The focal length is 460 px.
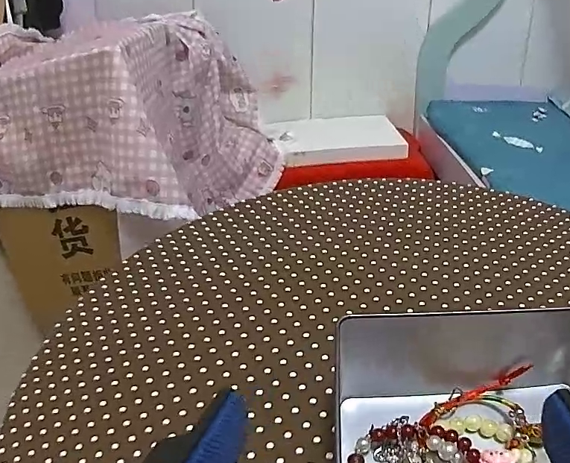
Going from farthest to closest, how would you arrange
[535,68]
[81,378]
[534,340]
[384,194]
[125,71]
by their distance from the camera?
[535,68]
[125,71]
[384,194]
[81,378]
[534,340]

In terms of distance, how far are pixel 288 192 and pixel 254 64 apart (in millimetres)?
1156

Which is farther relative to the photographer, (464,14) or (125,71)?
(464,14)

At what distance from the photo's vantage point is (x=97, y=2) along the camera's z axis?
1314mm

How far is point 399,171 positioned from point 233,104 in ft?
1.76

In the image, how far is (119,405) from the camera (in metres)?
0.26

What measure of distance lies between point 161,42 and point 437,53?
3.109 ft

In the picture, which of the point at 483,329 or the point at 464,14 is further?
the point at 464,14

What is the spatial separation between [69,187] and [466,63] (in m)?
1.34

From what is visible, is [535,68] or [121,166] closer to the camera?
[121,166]

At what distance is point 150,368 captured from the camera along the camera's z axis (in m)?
0.28

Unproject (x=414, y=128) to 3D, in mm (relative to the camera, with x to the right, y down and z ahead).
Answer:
(464, -386, 1613)

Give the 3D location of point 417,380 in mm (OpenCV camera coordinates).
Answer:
(68, 78, 224)

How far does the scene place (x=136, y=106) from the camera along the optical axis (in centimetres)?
80.3

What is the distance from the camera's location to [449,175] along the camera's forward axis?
1.30 m

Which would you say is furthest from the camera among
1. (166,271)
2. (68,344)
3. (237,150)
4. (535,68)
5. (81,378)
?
(535,68)

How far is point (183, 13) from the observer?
1260 mm

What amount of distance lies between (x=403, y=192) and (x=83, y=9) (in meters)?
1.34

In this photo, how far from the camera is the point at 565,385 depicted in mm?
218

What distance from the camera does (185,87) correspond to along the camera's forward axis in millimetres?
1142

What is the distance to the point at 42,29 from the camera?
3.803ft

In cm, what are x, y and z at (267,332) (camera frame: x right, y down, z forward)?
(-1.3, 6.6, 30.2)

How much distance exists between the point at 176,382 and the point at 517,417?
20.3 centimetres
